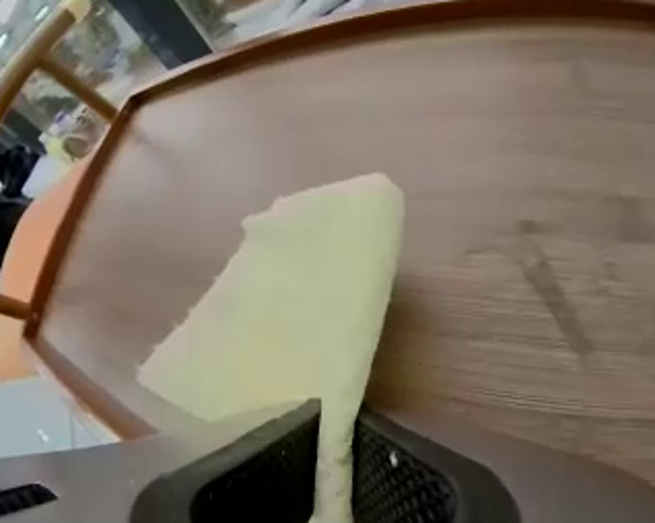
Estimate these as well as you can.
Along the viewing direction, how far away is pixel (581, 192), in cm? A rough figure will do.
10 centimetres
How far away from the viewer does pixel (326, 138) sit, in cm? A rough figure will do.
16 centimetres
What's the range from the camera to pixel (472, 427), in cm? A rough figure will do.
10 centimetres
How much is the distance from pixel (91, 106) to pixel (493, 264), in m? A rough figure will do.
0.39 metres
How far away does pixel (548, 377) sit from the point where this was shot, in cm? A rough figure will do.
9 centimetres
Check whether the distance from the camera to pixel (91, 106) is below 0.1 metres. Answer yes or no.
no
